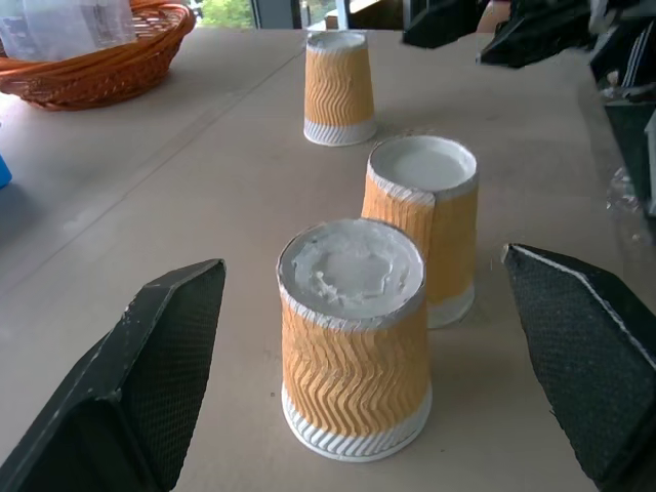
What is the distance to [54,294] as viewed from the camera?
26.7 cm

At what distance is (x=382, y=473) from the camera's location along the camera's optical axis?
167 mm

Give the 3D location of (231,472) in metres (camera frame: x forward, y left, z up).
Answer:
(0.172, 0.041, -0.097)

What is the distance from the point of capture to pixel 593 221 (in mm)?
278

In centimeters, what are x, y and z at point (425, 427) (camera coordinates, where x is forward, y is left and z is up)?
(18.0, -4.4, -8.1)

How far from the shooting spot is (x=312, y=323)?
0.14 metres

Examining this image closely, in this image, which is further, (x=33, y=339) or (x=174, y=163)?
(x=174, y=163)

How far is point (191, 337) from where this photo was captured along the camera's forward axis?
7.9 centimetres

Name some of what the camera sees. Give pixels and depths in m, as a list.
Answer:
- cup (354, 339): 0.138 m

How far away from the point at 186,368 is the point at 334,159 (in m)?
0.31

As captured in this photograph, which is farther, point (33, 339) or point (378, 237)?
point (33, 339)

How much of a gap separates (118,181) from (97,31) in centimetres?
27.6

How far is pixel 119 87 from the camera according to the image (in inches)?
19.57

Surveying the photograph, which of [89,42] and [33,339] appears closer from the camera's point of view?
[33,339]

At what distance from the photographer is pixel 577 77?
473mm

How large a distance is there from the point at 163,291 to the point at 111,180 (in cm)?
35.5

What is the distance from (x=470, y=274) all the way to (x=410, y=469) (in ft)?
0.35

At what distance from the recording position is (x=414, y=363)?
0.512 feet
